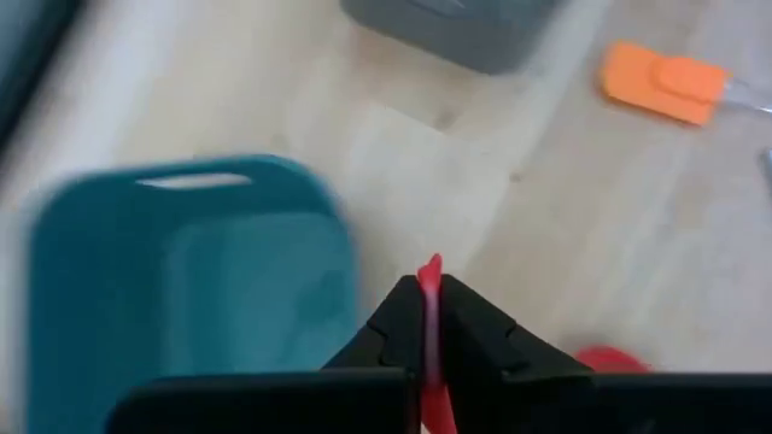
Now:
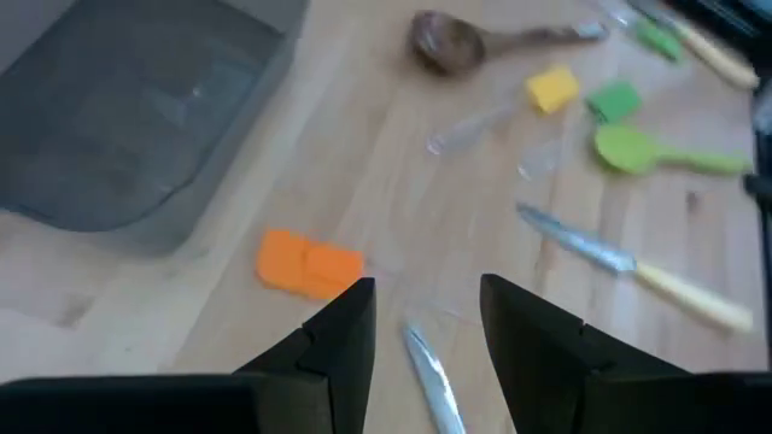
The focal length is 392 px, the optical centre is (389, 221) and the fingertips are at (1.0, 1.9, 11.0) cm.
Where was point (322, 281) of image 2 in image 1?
[676, 96]
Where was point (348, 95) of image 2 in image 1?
out of view
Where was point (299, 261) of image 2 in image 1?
[649, 75]
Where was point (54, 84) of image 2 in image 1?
out of view
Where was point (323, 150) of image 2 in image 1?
out of view
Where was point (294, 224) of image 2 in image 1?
[642, 38]
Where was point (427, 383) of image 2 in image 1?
out of view
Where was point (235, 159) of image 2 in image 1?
out of view
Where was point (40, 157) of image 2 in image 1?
out of view
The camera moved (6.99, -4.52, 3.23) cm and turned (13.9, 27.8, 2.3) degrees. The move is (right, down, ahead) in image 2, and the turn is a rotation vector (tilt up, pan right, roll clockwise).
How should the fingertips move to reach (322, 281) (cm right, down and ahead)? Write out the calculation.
Same point in image 1: (676, 96)
Lens distortion: small
With the camera's turn undone = (676, 96) rotated by (-13.9, -27.8, -2.3) degrees = (438, 204)
Parallax in x = 438 - 322 = 116 px
Pixels from centre = 438 - 389 = 49 px
Depth = (focal length * move right - pixels from centre * move ahead) / parallax = (392 * 6.99 - 49 * 3.23) / 116 = (2740.08 - 158.27) / 116 = 2581.81 / 116 = 22.3 cm
Right of the camera = (x - centre x) * depth / focal length = (322 - 389) * 22.3 / 392 = -3.8 cm
Down from the camera = (y - centre y) * depth / focal length = (281 - 221) * 22.3 / 392 = 3.4 cm
Offset = (right, down, depth) - fingertips = (-3.8, 3.4, 22.3) - (1.0, 1.9, 11.0) = (-4.8, 1.5, 11.3) cm
Between the fingers? no
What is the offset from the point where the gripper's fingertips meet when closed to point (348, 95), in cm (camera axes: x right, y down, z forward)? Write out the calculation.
Same point in image 1: out of view, so can't triangulate
Depth by eye ≈ 26.8 cm
Right of the camera = (x - centre x) * depth / focal length = (348 - 389) * 26.8 / 392 = -2.8 cm
Down from the camera = (y - centre y) * depth / focal length = (95 - 221) * 26.8 / 392 = -8.6 cm
Offset = (right, down, depth) - fingertips = (-2.8, -8.6, 26.8) - (1.0, 1.9, 11.0) = (-3.8, -10.5, 15.8) cm
Between the fingers? no
